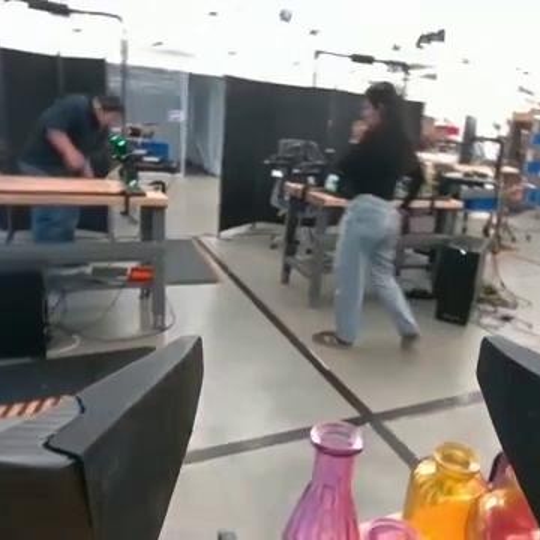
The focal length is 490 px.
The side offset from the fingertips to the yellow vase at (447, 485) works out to 3.8 inches right.
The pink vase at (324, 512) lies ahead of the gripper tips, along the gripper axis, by 5.3 inches.
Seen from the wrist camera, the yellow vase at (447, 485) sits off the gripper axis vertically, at 8.4 inches down.
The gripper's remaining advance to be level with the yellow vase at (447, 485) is 7.4 inches.
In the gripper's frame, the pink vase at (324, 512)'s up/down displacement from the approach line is 7.3 inches down.
